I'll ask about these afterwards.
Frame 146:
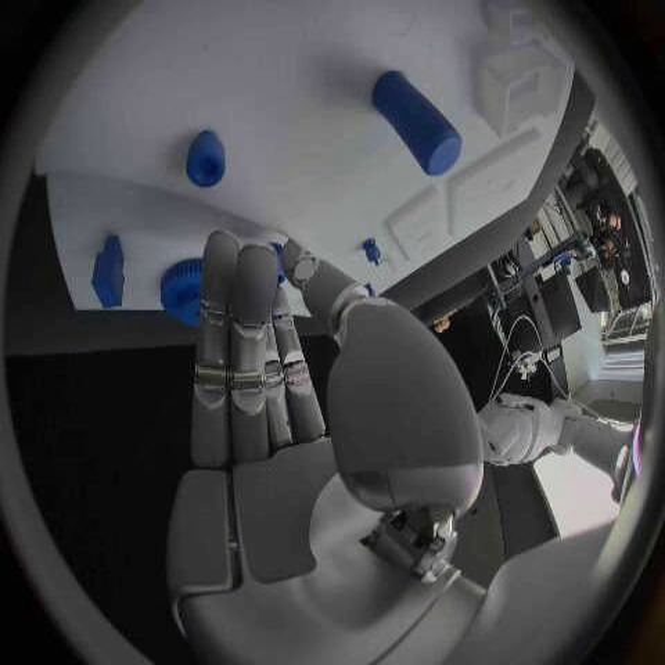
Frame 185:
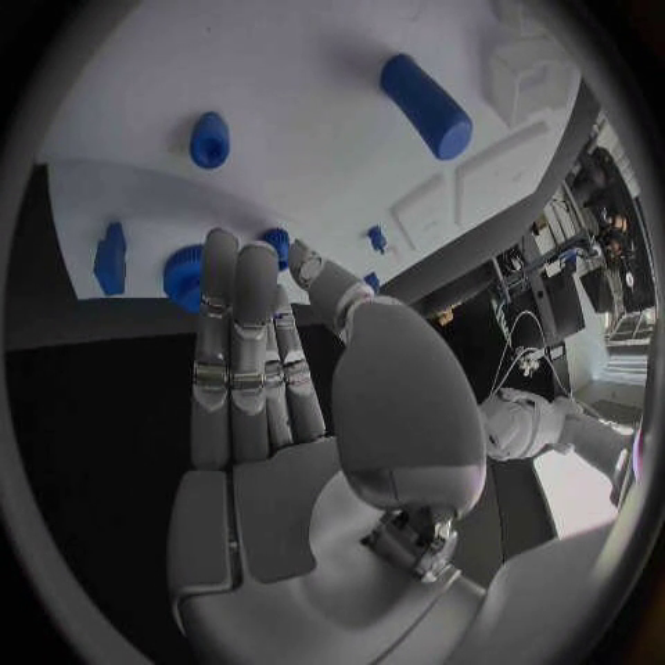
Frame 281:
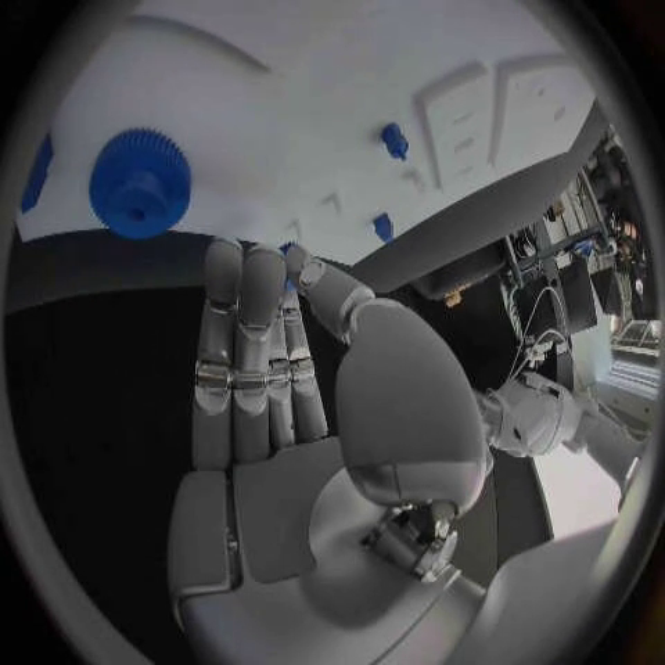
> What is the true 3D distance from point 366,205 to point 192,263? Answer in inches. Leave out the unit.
7.1
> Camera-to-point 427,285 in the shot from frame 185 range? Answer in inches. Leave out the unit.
19.2
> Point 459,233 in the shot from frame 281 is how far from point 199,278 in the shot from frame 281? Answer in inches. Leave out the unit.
17.7
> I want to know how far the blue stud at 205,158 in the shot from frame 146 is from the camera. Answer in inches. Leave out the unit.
1.6
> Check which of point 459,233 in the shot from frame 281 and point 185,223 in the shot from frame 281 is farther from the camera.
point 459,233 in the shot from frame 281
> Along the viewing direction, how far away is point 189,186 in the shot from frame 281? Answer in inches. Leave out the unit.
2.9
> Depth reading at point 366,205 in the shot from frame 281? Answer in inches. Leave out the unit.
6.5
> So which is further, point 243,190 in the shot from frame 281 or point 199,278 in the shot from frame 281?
point 199,278 in the shot from frame 281
